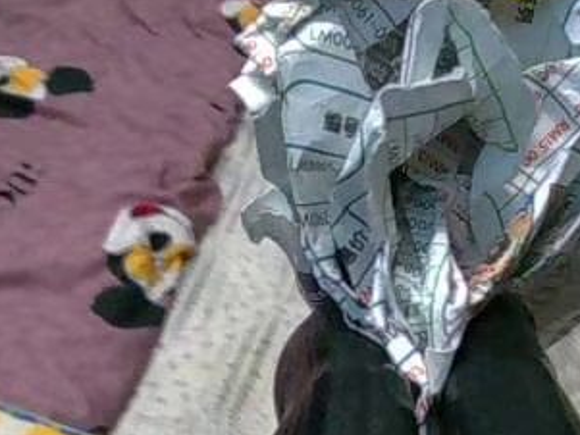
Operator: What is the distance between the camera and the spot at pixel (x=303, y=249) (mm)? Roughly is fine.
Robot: 85
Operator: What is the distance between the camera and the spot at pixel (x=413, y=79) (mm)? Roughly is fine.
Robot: 92
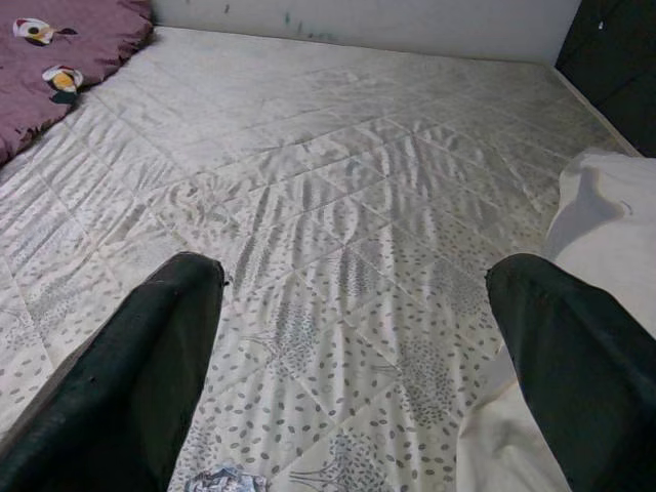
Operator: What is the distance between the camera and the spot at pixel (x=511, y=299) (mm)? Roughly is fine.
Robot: 93
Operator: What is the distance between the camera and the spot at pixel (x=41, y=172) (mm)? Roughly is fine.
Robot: 708
